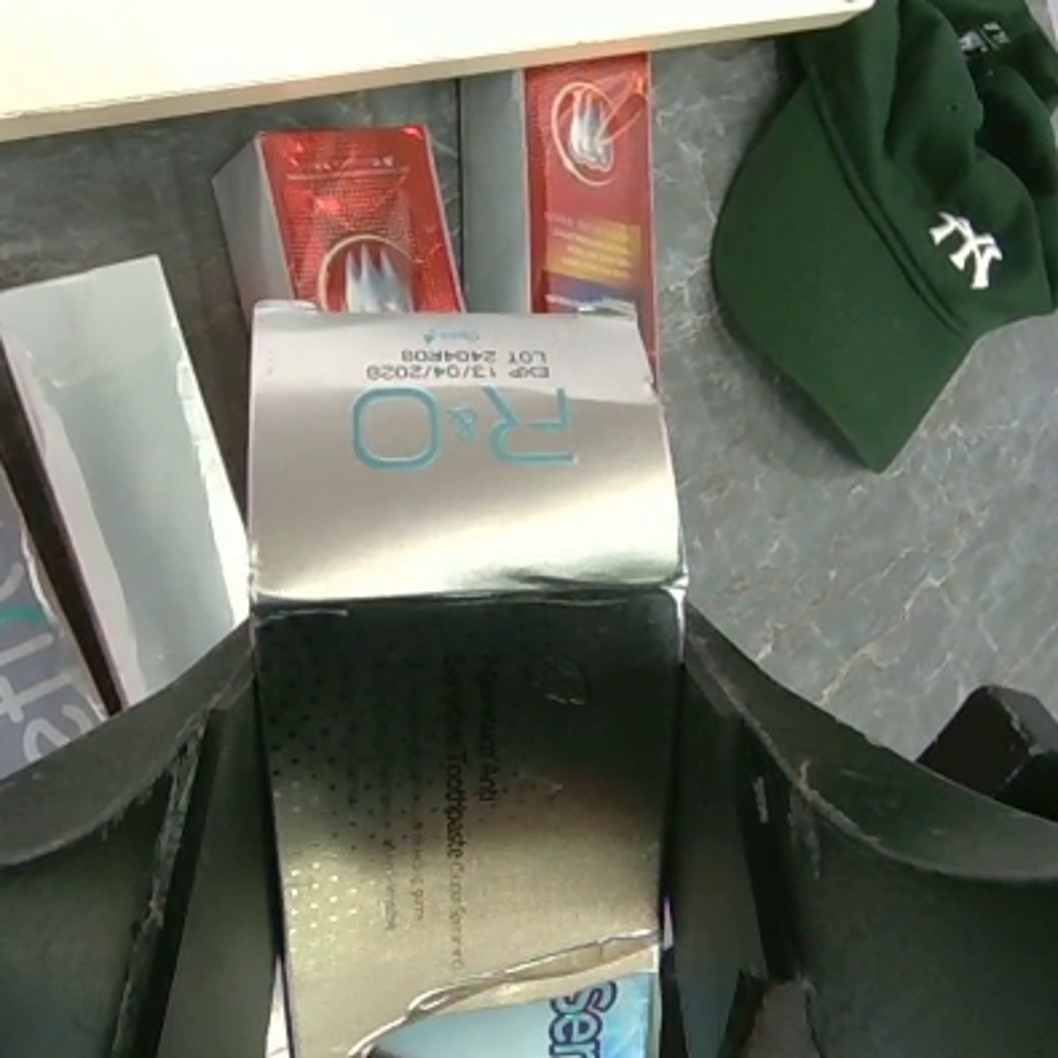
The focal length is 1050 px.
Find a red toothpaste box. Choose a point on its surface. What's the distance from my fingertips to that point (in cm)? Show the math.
Where the fingertips would meet: at (480, 625), depth ≈ 14.9 cm
Red toothpaste box: at (330, 215), depth ≈ 30.1 cm
Ahead = object depth − fingertip depth = 30.1 − 14.9 = 15.2 cm
Right of the fingertips ≈ -4.5 cm
Down from the fingertips ≈ -9.9 cm
Straight-line distance = √(ahead² + right² + down²) = √(15.2² + (-4.5)² + (-9.9)²) = 18.7 cm
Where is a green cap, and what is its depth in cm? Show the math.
Position in the image: (890, 229)
Edges: (801, 84), (1019, 316)
Size in the image = √((1019 − 801)² + (316 − 84)²) = 318 px
Real size ≈ 13.8 cm
Distance from the camera = focal length × real size ÷ size in the image = 1050 × 13.8 ÷ 318 = 45.6 cm
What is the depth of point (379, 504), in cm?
11.6
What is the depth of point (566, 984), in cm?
12.9
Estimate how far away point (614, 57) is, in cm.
36.2
